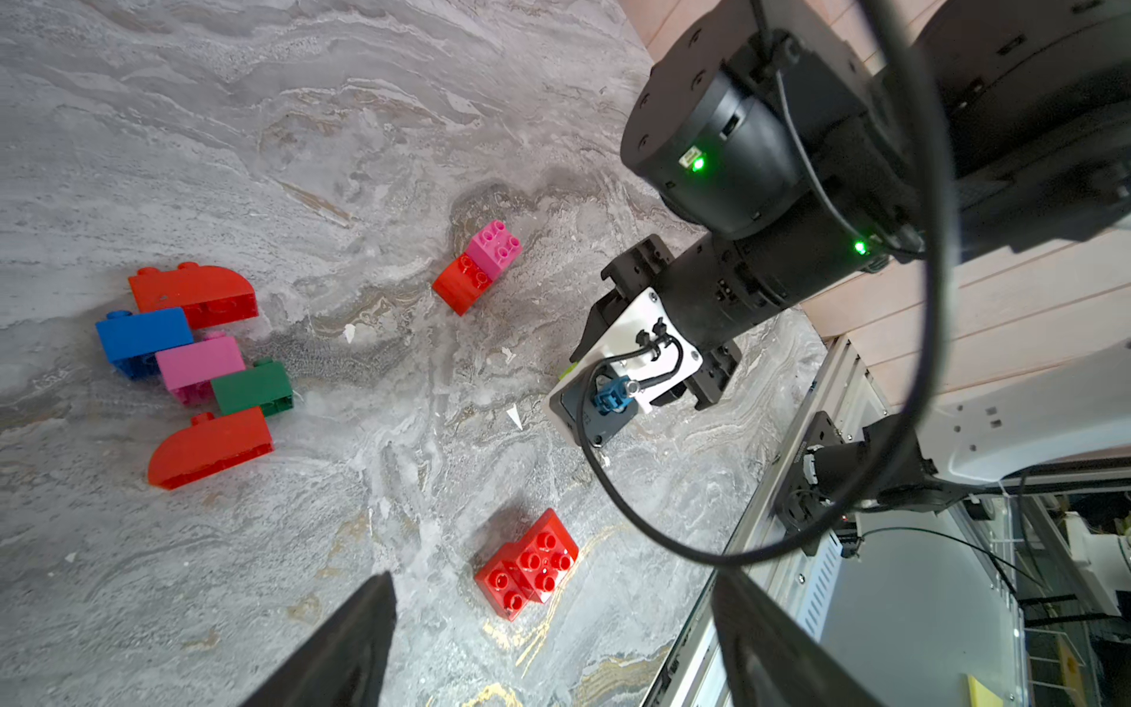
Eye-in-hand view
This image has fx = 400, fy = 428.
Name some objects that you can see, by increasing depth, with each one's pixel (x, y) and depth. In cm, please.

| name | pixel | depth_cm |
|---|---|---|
| blue toy brick | [130, 342] | 18.7 |
| red toy brick | [212, 445] | 19.0 |
| pink toy brick | [188, 372] | 19.5 |
| green toy brick | [265, 385] | 20.9 |
| red toy brick | [208, 296] | 20.9 |
| red toy brick | [500, 590] | 24.8 |
| red toy brick | [546, 552] | 25.5 |
| red toy brick | [463, 282] | 30.2 |
| pink toy brick | [493, 249] | 30.6 |

